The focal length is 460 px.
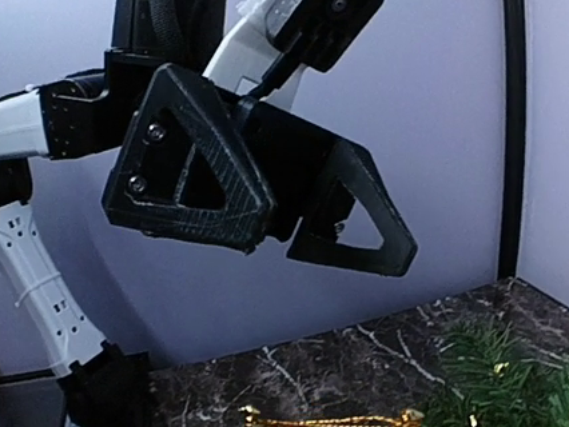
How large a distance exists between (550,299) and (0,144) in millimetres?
866

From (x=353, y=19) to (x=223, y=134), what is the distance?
9.1cm

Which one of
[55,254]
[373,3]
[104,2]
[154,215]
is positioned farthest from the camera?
[55,254]

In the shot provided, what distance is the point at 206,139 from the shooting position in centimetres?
15.3

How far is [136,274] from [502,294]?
0.64m

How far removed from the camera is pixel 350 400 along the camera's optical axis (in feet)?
1.88

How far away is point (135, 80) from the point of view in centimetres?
28.1

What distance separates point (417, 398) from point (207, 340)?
357 mm

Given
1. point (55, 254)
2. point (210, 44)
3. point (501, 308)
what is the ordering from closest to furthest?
point (210, 44), point (55, 254), point (501, 308)

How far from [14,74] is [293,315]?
584mm

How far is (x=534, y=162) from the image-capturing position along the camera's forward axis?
0.78 m

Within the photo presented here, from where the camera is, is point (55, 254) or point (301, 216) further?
point (55, 254)

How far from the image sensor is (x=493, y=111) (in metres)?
0.78

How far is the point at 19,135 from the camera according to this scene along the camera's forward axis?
0.33 metres

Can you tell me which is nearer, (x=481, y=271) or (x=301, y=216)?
(x=301, y=216)

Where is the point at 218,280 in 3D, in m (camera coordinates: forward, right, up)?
(0.717, -0.105, -0.106)

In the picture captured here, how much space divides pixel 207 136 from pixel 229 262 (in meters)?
0.57

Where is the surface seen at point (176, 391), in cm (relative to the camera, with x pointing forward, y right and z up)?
(62.2, -16.0, -25.8)

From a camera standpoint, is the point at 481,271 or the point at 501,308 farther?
the point at 481,271

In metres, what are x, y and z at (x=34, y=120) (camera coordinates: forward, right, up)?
(0.315, -0.195, 0.072)

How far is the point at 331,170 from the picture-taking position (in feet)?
0.70

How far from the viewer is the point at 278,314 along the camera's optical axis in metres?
0.76

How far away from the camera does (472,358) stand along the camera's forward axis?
25.4 centimetres
